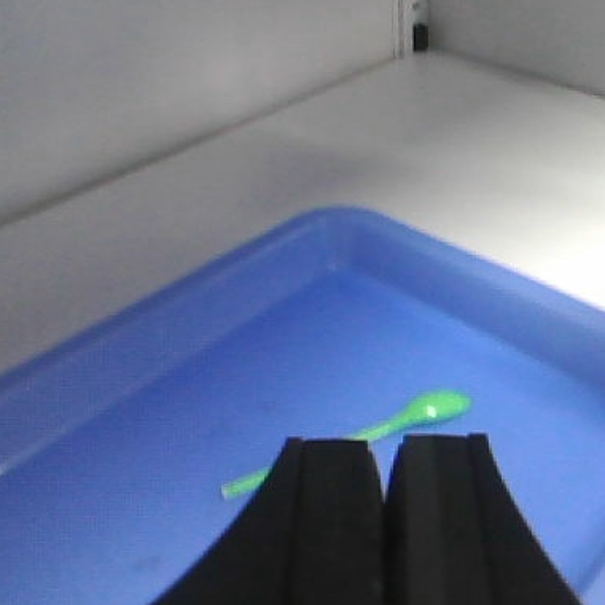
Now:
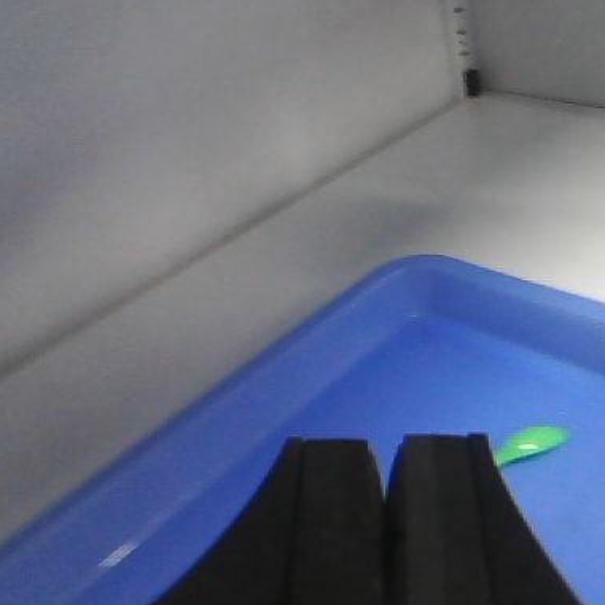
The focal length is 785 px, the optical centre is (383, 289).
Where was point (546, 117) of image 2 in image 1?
[490, 82]
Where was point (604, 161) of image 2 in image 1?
[540, 135]
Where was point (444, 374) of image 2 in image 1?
[355, 330]
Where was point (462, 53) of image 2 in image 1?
[414, 6]
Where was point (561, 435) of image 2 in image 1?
[464, 403]
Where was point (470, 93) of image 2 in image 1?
[417, 48]
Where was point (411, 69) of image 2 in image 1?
[359, 12]
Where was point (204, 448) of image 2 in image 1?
[91, 380]
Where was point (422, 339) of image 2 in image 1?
[337, 292]
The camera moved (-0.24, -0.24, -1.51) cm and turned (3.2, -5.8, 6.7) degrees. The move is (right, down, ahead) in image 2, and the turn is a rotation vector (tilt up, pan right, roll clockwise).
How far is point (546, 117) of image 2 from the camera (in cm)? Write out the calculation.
In image 1: (490, 82)
Lens distortion: small
With the camera's turn undone = (490, 82) rotated by (-3.2, 5.8, -6.7) degrees = (547, 109)
Disparity in y = 109 - 117 = -8 px, too small to triangulate
Depth by eye: about 69.7 cm
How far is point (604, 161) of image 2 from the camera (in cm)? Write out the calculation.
In image 1: (540, 135)
Lens distortion: small
With the camera's turn undone = (540, 135) rotated by (-3.2, 5.8, -6.7) degrees = (605, 155)
Disparity in y = 155 - 161 = -6 px, too small to triangulate
Depth by eye: about 60.7 cm
